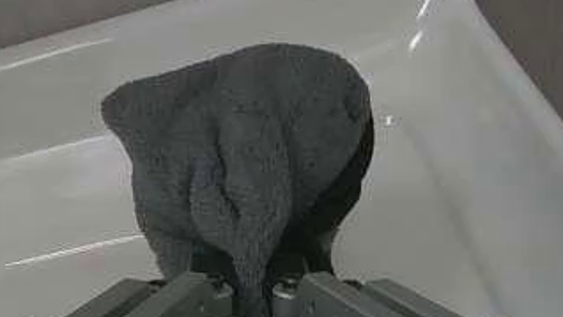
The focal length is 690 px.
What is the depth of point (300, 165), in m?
0.202
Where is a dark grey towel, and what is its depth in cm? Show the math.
Position in the image: (236, 140)
Edges: (139, 220), (369, 143)
Apparent span = √((369 - 139)² + (220 - 143)²) = 243 px
Physical span ≈ 7.4 cm
Distance from the camera = focal length × physical span / apparent span = 690 × 7.4 / 243 = 21.0 cm
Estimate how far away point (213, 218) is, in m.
0.189
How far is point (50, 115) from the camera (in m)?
0.442
